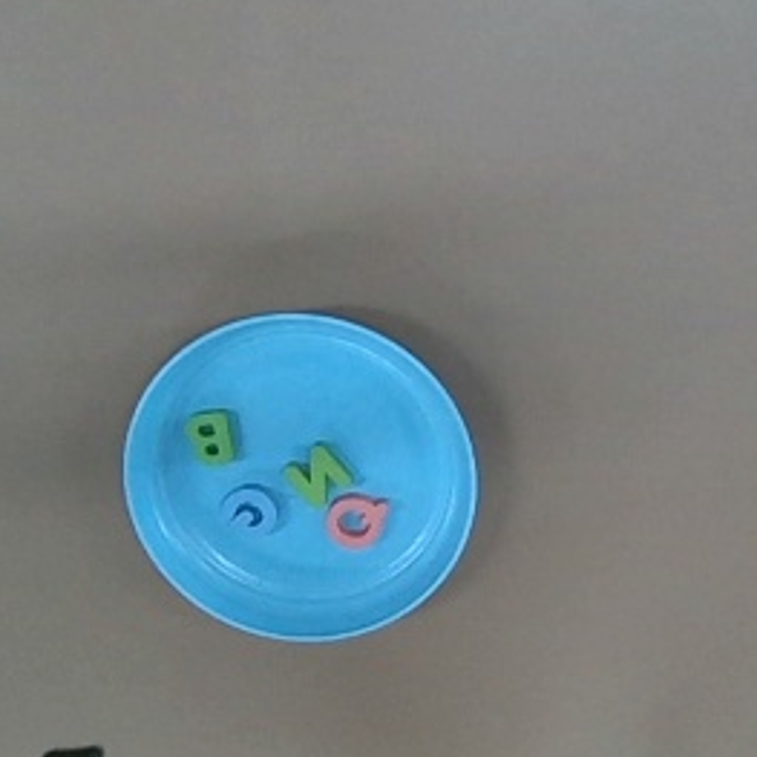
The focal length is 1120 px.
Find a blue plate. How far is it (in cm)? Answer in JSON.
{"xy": [272, 381], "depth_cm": 63.1}
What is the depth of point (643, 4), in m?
0.577
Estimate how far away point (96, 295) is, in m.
0.624
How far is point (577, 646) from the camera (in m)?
0.680
